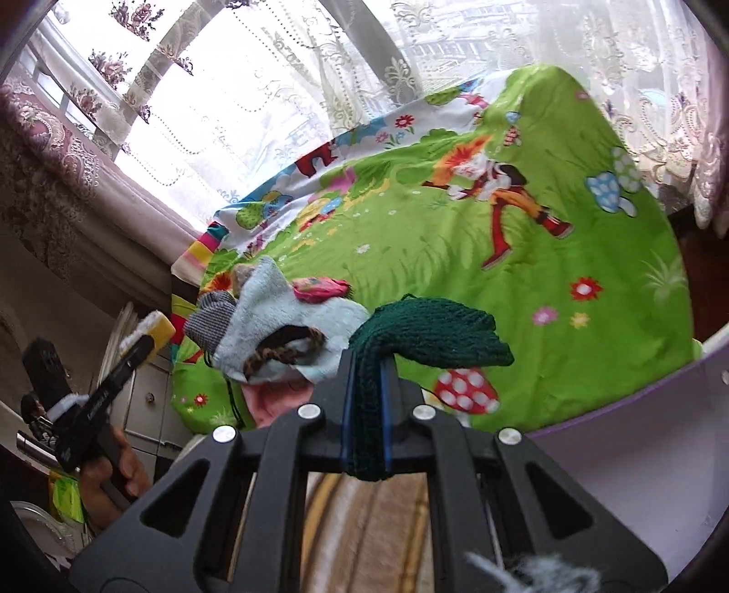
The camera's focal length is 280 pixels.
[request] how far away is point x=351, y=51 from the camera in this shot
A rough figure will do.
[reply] 44 cm
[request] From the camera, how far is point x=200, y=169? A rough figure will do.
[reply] 65 cm
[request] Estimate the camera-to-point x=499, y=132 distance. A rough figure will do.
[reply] 36 cm
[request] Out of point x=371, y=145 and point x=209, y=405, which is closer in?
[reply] point x=209, y=405
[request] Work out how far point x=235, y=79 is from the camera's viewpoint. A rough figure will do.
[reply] 46 cm
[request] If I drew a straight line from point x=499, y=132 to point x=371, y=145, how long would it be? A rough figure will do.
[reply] 31 cm
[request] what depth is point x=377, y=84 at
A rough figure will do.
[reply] 52 cm
